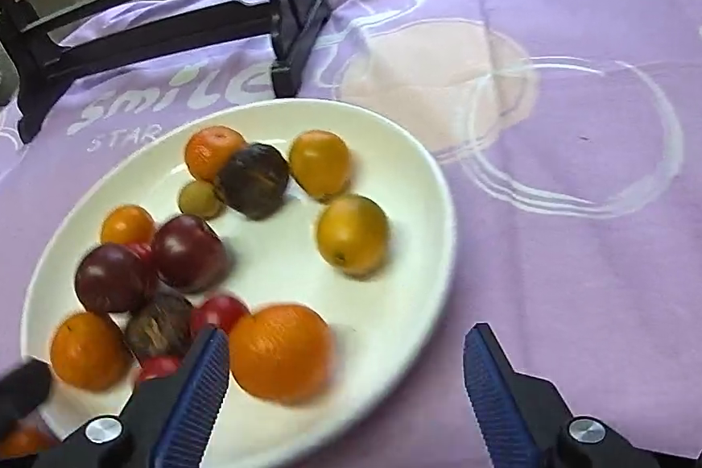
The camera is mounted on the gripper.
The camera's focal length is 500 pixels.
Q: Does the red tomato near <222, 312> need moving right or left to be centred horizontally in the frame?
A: right
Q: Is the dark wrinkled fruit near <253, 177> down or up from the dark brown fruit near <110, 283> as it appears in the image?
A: up
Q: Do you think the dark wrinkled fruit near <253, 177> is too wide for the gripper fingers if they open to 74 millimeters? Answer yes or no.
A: no
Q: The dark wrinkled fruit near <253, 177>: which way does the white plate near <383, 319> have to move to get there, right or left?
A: left
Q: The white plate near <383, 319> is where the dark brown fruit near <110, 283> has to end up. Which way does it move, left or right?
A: right
